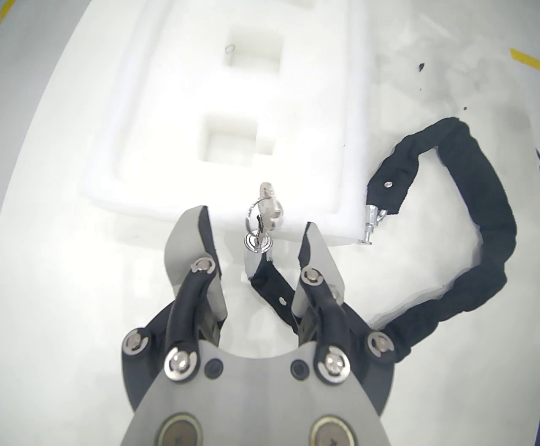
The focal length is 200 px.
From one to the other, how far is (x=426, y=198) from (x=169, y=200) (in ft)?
0.784

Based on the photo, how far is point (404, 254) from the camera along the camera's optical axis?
18.5cm

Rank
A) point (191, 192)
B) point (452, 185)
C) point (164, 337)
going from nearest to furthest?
point (164, 337), point (191, 192), point (452, 185)

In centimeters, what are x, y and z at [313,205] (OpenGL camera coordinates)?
(4.0, 1.5, -14.6)

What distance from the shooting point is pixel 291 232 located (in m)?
0.143

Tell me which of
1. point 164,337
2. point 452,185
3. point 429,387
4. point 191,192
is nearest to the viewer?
point 164,337

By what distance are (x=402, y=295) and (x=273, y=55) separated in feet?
0.811

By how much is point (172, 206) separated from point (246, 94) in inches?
4.35

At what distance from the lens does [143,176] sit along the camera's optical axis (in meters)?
0.146

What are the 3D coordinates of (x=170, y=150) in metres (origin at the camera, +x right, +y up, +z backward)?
(-0.066, 0.058, -0.151)

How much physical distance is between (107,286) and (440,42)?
0.479 metres

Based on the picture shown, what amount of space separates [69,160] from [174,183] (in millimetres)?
120

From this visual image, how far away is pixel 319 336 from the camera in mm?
65

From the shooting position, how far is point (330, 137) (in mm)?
159

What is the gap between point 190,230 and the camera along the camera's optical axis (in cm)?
9.7

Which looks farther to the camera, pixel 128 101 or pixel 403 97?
pixel 403 97

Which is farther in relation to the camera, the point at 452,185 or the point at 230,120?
the point at 452,185

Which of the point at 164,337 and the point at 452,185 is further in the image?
the point at 452,185

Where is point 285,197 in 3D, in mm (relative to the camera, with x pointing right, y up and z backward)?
(20, 22, -148)

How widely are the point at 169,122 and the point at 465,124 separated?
10.96 inches

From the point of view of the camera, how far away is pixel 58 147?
0.176 metres

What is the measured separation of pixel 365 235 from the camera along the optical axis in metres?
0.181

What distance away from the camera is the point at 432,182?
19.9 cm
